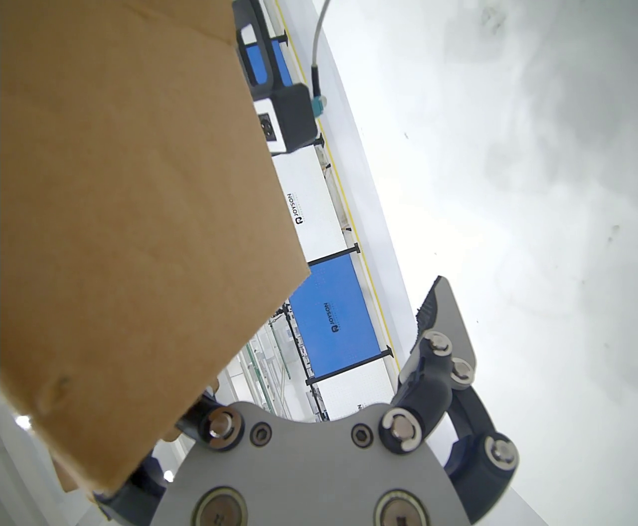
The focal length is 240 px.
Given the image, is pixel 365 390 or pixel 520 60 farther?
pixel 365 390

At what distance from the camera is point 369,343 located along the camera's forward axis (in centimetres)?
298.4

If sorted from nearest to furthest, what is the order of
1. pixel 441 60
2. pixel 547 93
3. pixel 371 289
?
pixel 547 93 < pixel 441 60 < pixel 371 289

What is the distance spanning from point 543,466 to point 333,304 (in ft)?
8.95

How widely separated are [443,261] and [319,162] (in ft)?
9.62

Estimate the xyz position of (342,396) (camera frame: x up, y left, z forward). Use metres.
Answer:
(-1.571, -0.396, 2.918)

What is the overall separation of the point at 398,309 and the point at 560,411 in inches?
85.90

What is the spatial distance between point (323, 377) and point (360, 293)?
3.701 feet

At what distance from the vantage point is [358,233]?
2.76 metres

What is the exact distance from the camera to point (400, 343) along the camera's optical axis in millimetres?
2544

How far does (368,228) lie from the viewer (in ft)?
7.83

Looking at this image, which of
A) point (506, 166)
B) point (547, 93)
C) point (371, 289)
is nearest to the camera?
point (547, 93)

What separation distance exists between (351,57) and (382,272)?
2165 millimetres

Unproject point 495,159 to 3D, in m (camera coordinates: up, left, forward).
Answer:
(0.106, -0.177, 0.219)

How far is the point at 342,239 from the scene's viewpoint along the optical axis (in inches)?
119.72

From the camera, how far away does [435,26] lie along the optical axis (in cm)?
22.2

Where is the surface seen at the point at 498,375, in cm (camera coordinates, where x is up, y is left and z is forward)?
(-14.4, -25.4, 30.9)

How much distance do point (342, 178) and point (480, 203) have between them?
2590 mm

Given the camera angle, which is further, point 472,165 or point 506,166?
point 472,165

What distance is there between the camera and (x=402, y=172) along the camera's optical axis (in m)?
0.38

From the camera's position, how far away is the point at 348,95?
45.3 cm

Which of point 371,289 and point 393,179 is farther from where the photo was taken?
point 371,289

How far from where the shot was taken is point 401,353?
258.0 cm
